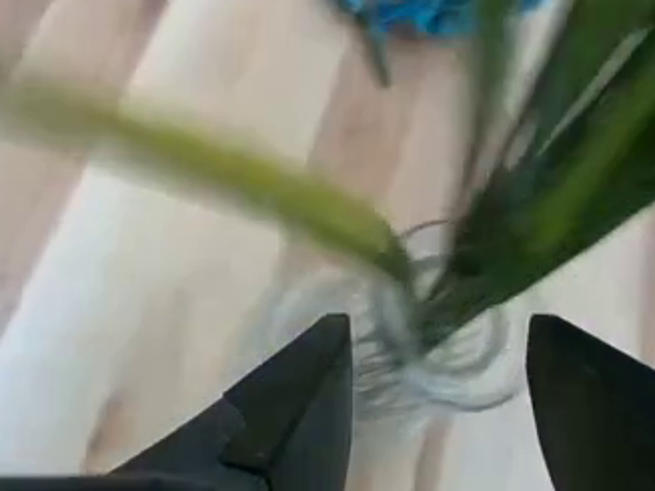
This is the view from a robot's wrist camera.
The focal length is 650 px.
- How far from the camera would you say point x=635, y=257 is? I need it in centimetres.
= 37.6
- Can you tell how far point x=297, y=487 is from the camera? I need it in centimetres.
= 6.8
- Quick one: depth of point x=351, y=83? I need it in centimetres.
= 33.9
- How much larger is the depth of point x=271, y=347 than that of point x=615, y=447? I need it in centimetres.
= 21.2
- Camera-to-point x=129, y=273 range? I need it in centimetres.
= 27.3
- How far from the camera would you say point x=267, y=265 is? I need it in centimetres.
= 29.5
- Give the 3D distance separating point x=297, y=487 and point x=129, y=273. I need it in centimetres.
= 22.0
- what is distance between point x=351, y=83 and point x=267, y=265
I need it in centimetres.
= 11.1
